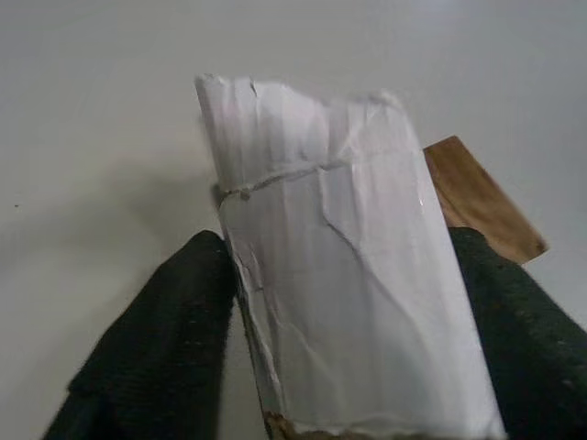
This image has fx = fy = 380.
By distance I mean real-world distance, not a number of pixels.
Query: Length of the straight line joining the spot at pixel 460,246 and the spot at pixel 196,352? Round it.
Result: Approximately 2 inches
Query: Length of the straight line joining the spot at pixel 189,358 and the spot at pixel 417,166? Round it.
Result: Approximately 2 inches
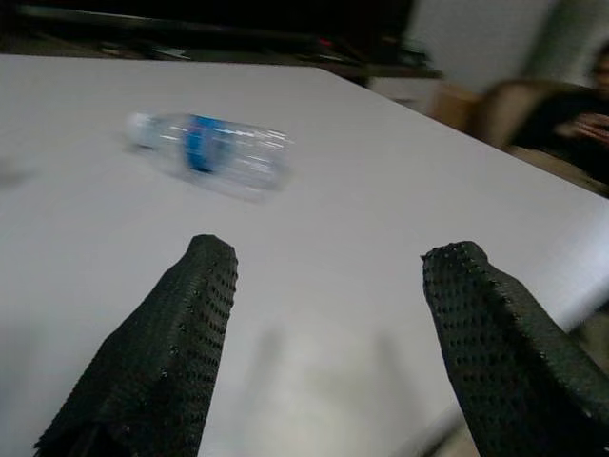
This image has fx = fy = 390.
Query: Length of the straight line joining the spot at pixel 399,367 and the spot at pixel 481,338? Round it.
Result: Approximately 6 inches
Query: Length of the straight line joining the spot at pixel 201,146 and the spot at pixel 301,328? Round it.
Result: Approximately 8 inches
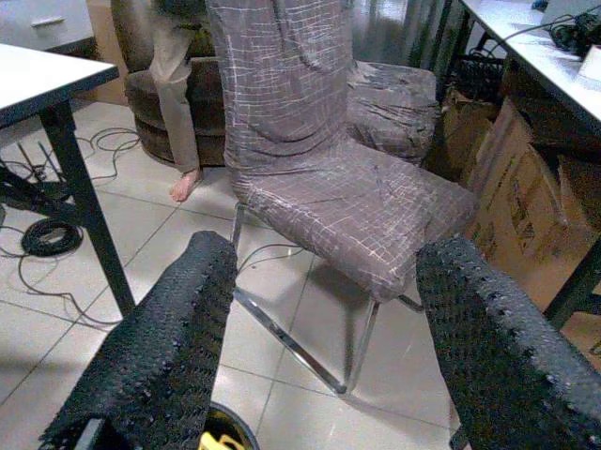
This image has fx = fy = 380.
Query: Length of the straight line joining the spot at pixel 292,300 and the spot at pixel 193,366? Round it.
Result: Approximately 42 inches
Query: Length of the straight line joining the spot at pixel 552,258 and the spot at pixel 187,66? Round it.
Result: Approximately 45 inches
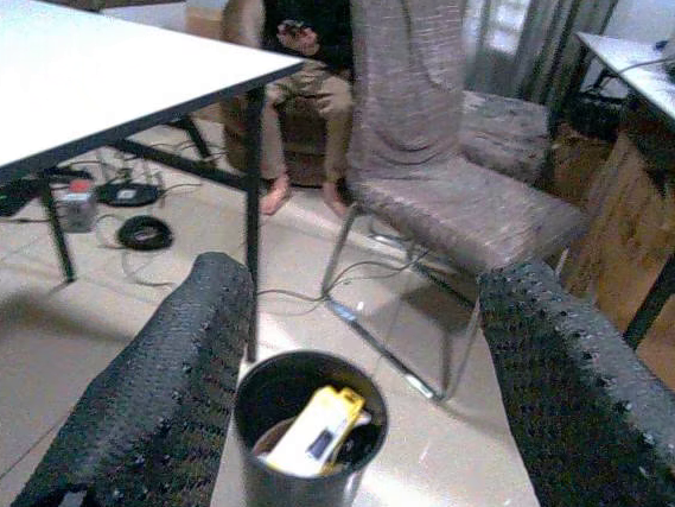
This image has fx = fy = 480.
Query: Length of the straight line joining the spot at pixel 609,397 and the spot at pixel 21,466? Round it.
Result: Approximately 44 inches
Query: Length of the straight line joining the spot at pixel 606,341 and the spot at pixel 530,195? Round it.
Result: Approximately 45 inches
